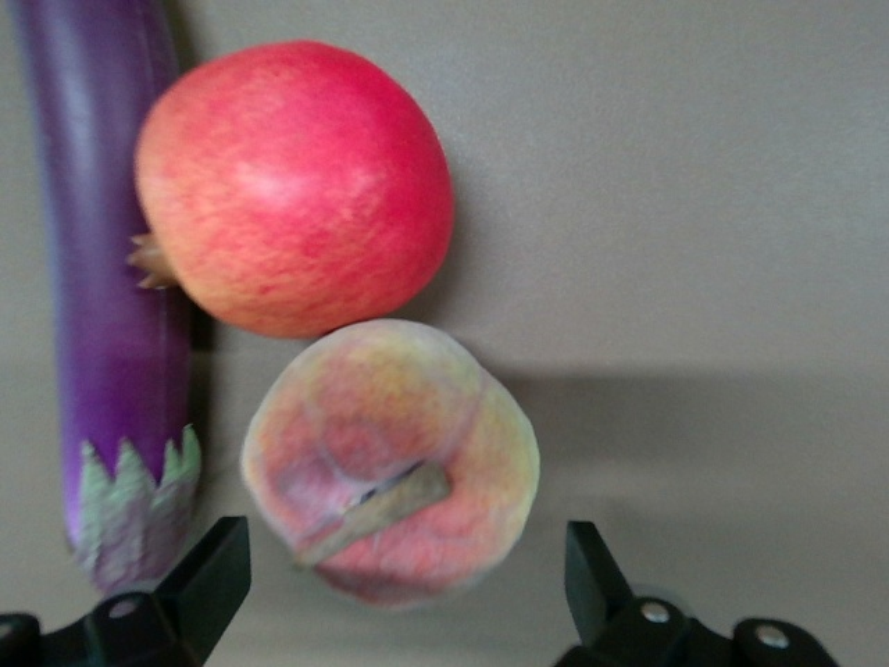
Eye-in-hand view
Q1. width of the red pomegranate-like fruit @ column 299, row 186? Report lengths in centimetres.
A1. Approx. 7.2 cm

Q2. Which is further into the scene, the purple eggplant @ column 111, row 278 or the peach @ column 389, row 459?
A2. The purple eggplant

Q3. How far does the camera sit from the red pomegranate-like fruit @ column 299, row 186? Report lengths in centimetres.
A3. Approx. 11.6 cm

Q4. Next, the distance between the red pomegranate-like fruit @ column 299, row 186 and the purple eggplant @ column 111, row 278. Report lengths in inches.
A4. Approx. 3.0 in

